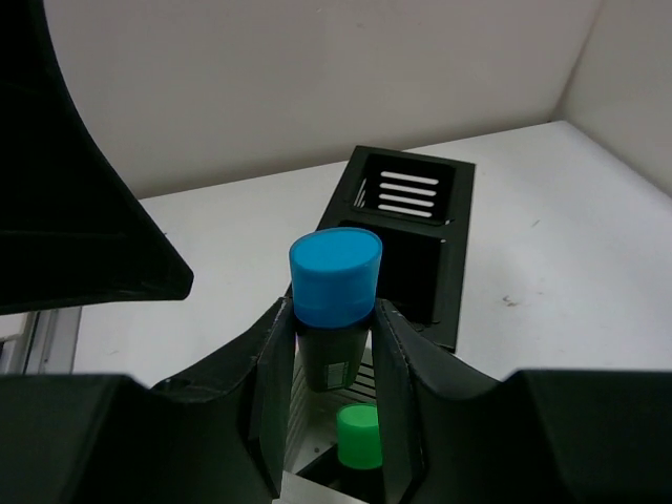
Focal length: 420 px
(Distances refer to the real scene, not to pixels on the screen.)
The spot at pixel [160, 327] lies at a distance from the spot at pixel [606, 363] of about 40.9 centimeters.
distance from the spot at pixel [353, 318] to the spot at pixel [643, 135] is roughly 61.4 centimeters
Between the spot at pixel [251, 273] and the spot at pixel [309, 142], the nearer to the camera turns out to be the spot at pixel [251, 273].
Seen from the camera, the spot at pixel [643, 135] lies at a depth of 54.4 centimeters.
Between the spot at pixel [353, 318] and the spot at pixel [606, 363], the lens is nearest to the spot at pixel [353, 318].
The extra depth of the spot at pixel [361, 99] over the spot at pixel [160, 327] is 16.0 centimeters.
